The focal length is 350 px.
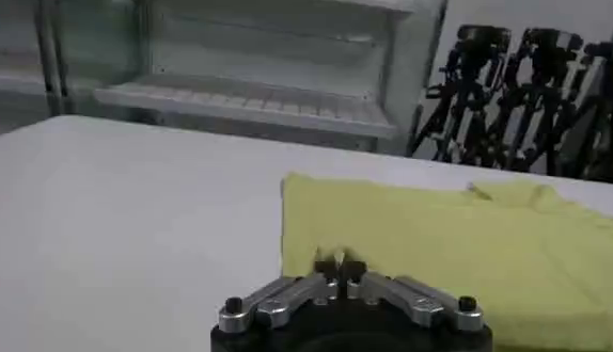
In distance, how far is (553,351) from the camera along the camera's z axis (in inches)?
9.77

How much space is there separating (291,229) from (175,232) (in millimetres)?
114

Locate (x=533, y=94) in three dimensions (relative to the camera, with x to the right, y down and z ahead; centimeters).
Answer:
(79.4, -28.6, 120.1)

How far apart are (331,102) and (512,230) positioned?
36.53 inches

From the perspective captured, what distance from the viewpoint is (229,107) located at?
105.5 cm

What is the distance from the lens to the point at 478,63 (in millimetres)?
1108

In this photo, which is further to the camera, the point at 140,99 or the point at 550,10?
the point at 550,10

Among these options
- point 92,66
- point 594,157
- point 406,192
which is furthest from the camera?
point 594,157

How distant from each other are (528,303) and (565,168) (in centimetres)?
140.5

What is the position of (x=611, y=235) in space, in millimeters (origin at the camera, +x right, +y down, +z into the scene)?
(403, 78, 447)

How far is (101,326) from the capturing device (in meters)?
0.234

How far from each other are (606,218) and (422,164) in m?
0.272

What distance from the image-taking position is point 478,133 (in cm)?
109.9

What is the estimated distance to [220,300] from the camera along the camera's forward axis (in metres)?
0.269

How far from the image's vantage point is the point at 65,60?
0.929 m

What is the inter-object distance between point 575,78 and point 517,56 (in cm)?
44.3

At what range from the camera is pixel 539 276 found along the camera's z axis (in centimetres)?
34.1

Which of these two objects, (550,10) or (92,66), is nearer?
(92,66)

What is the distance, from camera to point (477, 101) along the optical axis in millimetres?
1088

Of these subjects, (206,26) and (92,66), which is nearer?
(92,66)

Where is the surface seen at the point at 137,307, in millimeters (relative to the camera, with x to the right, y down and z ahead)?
(-120, 94, 252)

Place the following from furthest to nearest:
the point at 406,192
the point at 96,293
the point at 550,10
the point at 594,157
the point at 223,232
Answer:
the point at 550,10, the point at 594,157, the point at 406,192, the point at 223,232, the point at 96,293

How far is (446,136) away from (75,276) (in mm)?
1152
